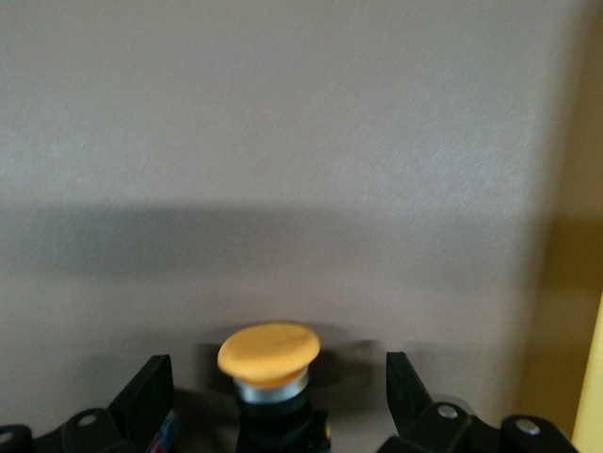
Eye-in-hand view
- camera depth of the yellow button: 131 mm
